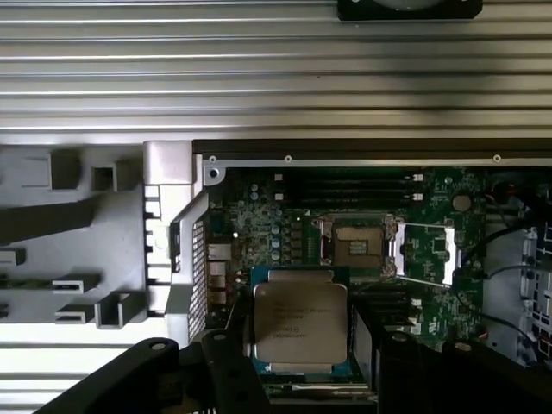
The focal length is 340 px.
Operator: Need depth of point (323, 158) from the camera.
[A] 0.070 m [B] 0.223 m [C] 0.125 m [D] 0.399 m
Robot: [B] 0.223 m
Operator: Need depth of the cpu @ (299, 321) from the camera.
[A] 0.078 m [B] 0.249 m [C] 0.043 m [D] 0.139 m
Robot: [D] 0.139 m
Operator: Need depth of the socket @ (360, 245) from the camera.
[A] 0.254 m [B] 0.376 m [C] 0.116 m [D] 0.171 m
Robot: [B] 0.376 m
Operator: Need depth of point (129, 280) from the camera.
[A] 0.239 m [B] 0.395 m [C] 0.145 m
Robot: [B] 0.395 m
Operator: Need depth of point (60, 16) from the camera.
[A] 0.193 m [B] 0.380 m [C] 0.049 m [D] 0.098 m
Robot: [B] 0.380 m
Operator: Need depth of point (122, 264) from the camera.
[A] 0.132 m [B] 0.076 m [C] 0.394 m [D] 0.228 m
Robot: [C] 0.394 m
